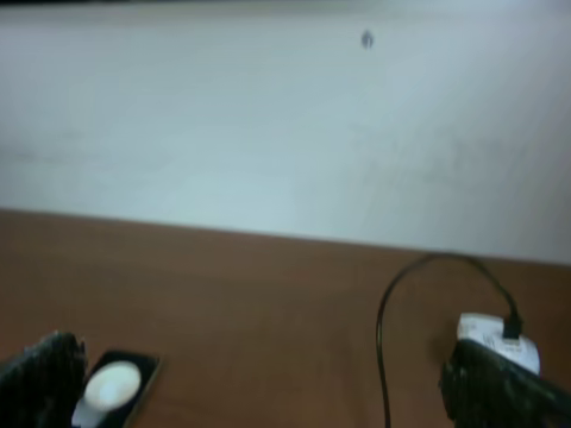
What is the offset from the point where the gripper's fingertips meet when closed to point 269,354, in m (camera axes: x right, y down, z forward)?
(-0.015, 0.132, 0.360)

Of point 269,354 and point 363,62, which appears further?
point 363,62

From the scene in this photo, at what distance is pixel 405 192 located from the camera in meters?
0.64

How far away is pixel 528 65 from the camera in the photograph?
1.778 ft

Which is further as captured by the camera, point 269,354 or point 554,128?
point 554,128

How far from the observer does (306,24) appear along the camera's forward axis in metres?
0.57

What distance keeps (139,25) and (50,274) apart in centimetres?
42.2

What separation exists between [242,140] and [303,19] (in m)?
0.21

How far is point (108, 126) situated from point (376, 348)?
0.58 metres

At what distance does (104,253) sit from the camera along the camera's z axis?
2.129 ft

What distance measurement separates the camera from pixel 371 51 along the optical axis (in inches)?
22.33

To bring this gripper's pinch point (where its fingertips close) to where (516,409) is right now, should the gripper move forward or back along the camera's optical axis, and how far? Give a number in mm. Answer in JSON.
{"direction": "back", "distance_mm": 23}

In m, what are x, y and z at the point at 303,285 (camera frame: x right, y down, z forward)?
(0.027, 0.107, 0.580)

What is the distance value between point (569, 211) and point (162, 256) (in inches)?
25.66

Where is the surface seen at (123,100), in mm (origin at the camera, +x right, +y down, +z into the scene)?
(-286, -200, 663)

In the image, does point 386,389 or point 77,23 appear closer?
point 386,389

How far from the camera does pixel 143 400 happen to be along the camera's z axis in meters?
0.39

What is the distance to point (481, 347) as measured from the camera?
86 millimetres

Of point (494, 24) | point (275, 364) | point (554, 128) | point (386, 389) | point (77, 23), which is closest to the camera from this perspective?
point (386, 389)

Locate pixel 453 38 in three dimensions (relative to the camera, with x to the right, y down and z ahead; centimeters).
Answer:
(23.3, -24.4, 54.3)

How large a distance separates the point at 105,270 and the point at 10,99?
0.40 meters

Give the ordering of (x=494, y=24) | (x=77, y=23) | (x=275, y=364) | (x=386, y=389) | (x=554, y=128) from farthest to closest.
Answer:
(x=77, y=23) → (x=554, y=128) → (x=494, y=24) → (x=275, y=364) → (x=386, y=389)

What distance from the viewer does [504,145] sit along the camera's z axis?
0.59 m

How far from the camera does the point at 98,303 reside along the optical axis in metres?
0.53

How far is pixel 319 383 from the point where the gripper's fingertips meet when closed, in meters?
0.36

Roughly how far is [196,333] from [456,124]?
0.48m

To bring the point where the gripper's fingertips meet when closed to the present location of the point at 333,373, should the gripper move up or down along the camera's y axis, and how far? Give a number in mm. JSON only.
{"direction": "down", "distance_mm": 143}
